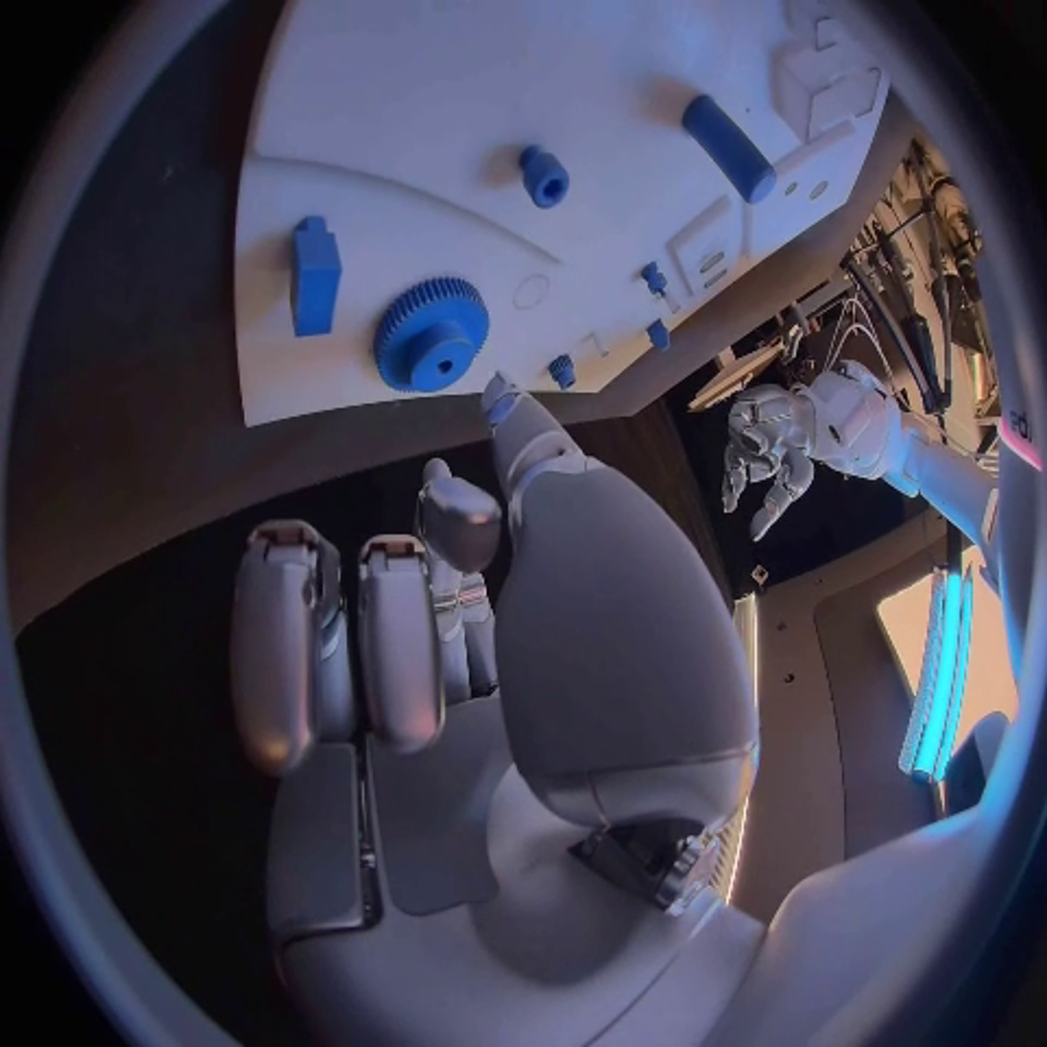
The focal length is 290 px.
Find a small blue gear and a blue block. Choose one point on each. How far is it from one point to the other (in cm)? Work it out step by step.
Small blue gear: pixel (430, 337), depth ≈ 12.2 cm
Blue block: pixel (317, 267), depth ≈ 5.8 cm
Difference in the image plane ≈ 2.0 cm
Depth difference = 12.2 − 5.8 = 6.4 cm
Distance = √(difference in the image plane² + depth difference²) = √(2.0² + 6.4²) = 6.7 cm
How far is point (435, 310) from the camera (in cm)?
11.7
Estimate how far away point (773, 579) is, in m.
2.237
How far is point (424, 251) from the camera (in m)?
0.097
